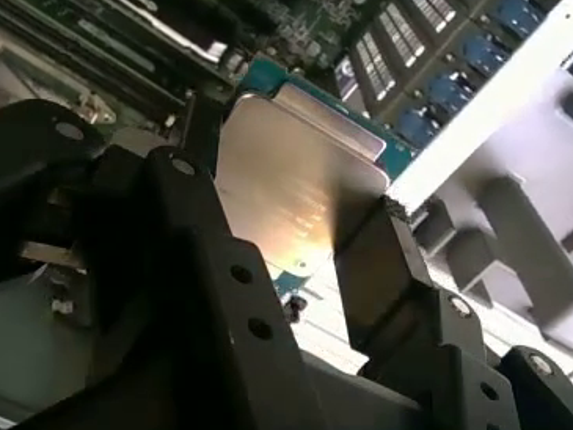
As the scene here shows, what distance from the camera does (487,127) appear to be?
240mm

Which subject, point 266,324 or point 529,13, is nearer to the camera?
point 266,324

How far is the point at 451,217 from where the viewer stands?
0.465m

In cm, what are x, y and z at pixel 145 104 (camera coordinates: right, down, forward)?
(-8.8, -6.9, 38.5)

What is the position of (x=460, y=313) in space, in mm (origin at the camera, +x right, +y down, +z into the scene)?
(33, 19, 119)

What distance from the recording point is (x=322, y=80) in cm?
37.8

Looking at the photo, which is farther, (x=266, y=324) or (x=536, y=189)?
(x=536, y=189)

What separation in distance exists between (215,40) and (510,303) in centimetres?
34.6

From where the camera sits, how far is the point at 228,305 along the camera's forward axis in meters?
0.079

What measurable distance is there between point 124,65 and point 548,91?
0.275 meters

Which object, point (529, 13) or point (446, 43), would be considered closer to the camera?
point (529, 13)

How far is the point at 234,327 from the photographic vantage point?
76 millimetres

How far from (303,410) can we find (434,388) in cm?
3.3

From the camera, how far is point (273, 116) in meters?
0.136

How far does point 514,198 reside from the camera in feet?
1.405

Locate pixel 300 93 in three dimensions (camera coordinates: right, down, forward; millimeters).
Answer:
(3, -27, 135)

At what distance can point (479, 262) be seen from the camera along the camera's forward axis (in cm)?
45.0

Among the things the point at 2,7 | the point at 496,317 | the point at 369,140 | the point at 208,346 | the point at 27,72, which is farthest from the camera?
the point at 496,317

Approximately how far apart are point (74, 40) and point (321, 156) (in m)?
0.273

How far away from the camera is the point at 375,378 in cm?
11.8

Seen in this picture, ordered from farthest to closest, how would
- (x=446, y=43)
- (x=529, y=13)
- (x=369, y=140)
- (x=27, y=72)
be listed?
(x=27, y=72), (x=446, y=43), (x=529, y=13), (x=369, y=140)

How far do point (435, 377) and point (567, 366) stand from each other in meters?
0.534

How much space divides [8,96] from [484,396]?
367 mm
